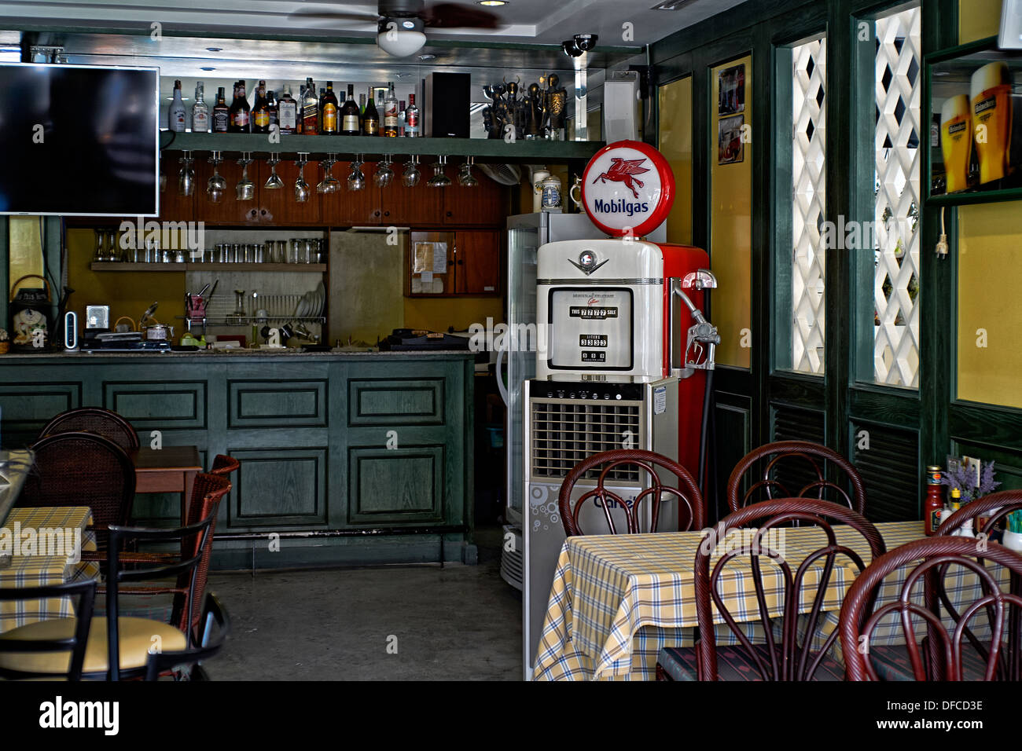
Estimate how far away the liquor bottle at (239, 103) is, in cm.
623.4
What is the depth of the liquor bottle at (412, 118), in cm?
627.0
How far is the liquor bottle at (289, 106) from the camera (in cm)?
611.7
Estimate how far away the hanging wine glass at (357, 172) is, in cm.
610.9
